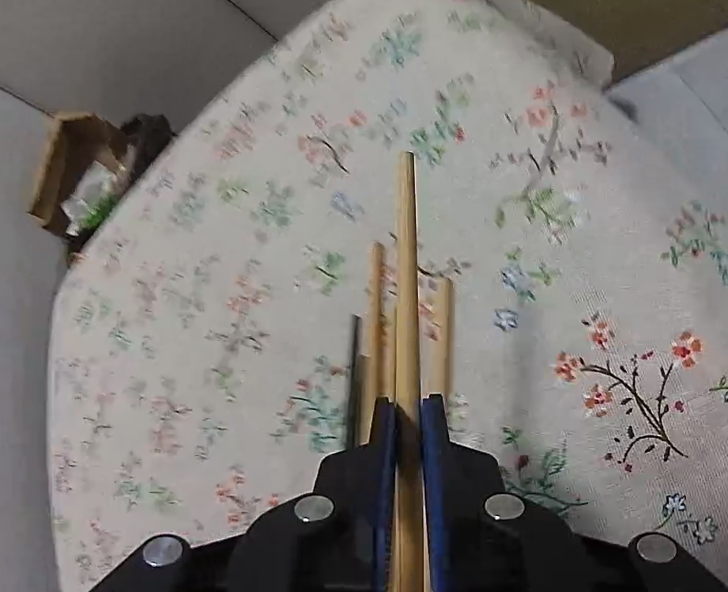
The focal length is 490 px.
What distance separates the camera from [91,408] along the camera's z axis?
1.287 ft

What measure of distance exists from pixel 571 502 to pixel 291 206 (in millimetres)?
222

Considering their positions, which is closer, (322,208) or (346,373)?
(346,373)

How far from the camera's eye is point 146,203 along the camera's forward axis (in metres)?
0.426

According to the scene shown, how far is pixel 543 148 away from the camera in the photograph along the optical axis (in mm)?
195

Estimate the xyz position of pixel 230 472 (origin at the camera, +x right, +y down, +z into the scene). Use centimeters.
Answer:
(-7.7, 9.9, 25.8)

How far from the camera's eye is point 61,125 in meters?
0.648

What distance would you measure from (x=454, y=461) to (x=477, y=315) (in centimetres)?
10.9

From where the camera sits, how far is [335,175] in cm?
27.2

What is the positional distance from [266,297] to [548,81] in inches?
7.55

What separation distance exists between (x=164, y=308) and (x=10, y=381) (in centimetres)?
41.2

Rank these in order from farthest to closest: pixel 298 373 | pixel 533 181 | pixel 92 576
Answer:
pixel 92 576
pixel 298 373
pixel 533 181

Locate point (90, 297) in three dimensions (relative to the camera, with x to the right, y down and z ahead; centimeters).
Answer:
(-29.2, 0.1, 46.2)

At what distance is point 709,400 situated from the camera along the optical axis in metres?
0.127

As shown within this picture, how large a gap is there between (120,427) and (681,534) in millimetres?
380

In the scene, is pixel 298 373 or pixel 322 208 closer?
pixel 298 373

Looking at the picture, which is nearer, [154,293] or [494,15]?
[494,15]

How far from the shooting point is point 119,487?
33.0cm

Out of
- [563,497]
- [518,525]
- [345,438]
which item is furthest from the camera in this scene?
[345,438]

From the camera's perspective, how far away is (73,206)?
585 mm

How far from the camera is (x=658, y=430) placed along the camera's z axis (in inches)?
5.38

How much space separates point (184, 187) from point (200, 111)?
551 millimetres

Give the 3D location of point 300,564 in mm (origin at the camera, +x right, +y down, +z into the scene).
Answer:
(-11, 42, 67)
